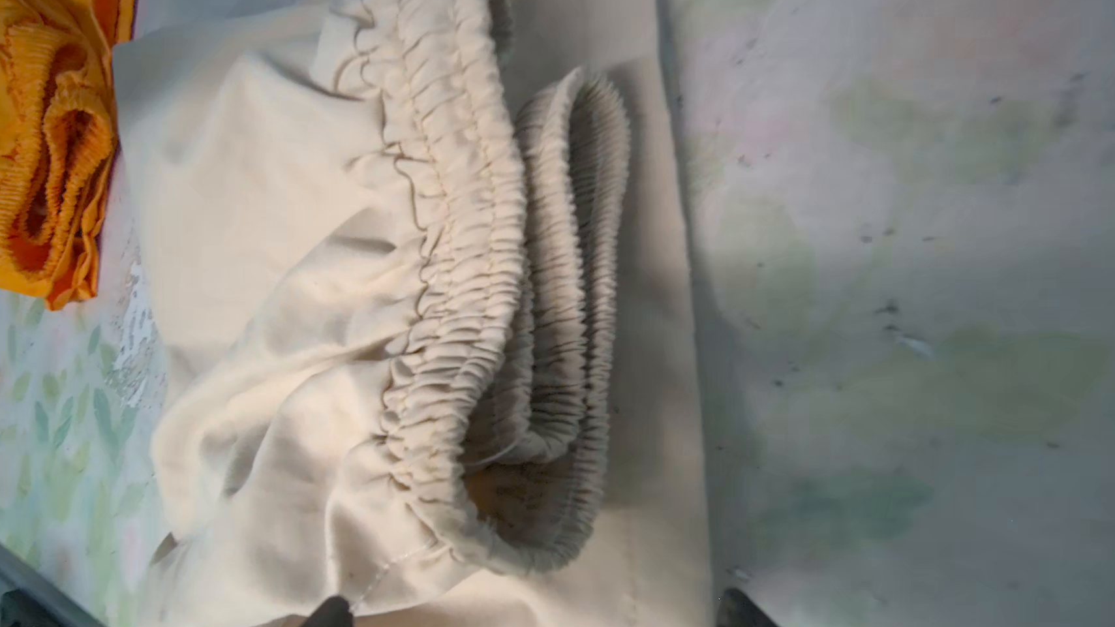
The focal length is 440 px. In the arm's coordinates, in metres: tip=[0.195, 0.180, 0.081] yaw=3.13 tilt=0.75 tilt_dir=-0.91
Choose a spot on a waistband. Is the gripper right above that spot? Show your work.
Waistband: pixel (461, 268)
Going straight down, the gripper lands at: (567, 573)
Offset right in the image ≈ -0.025 m
Offset up in the image ≈ 0.076 m
Image right, in the arm's axes = (cos(yaw), sin(yaw)) = (cos(3.13), sin(3.13)) = (-1.000, 0.012)
Image up, in the arm's axes = (-sin(yaw), cos(yaw)) = (-0.012, -1.000)
Move = offset right × image right + offset up × image up = -0.025 × (-1.000, 0.012) + 0.076 × (-0.012, -1.000) = (0.024, -0.076) m
Goal = tip + move = (0.195, 0.180) + (0.024, -0.076) = (0.219, 0.104) m
Distance to move = √(0.024² + (-0.076)²) = 0.080 m
Lined up (within 0.02 m)? 0.080 ≥ 0.02, so no
